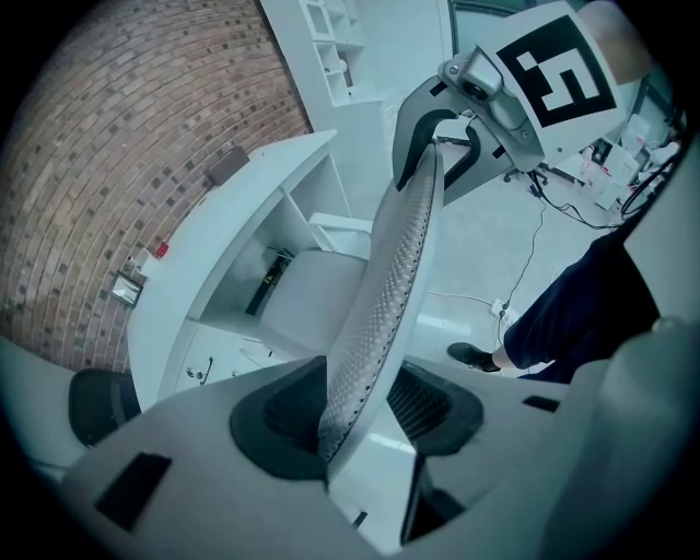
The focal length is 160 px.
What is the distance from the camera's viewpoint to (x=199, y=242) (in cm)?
40.4

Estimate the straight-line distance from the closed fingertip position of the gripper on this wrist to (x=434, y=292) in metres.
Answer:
0.89

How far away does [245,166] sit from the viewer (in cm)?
61.6

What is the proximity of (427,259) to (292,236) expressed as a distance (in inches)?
33.82

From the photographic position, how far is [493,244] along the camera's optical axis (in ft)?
2.94

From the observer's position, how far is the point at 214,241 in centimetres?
37.5

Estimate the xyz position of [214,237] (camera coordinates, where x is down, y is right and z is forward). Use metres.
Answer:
(-0.109, -0.391, 0.384)

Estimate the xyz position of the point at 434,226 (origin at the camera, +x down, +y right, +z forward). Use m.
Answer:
(-0.029, 0.049, 0.089)

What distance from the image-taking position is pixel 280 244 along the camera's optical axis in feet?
3.39

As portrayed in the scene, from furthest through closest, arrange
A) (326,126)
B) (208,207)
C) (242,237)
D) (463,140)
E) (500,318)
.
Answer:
(463,140), (326,126), (500,318), (208,207), (242,237)

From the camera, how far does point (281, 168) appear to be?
1.572ft

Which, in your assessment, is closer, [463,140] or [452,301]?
[452,301]

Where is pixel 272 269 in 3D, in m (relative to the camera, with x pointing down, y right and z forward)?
(-0.048, -0.585, 1.146)

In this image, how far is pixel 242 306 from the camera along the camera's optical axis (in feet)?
3.18

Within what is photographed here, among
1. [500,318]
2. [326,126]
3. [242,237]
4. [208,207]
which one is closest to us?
[242,237]

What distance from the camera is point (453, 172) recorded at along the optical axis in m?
0.12

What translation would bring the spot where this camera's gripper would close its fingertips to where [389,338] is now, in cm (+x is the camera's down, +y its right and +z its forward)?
(-2.5, 0.9, -3.9)

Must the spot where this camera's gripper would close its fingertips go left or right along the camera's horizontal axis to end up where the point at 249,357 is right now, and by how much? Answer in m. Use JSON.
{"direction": "left", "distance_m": 0.413}

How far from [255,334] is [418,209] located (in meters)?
0.75

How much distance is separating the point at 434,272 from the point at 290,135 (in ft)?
4.57

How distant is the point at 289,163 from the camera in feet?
1.59

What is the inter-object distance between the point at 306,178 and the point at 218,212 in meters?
0.52

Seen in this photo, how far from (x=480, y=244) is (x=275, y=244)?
1374mm

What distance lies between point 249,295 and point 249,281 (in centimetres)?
11.2

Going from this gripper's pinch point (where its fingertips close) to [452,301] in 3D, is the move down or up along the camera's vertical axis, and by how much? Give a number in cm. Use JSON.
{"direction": "down", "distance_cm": 8.6}

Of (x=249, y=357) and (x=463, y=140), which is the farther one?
(x=463, y=140)

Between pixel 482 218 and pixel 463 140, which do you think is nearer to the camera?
pixel 482 218
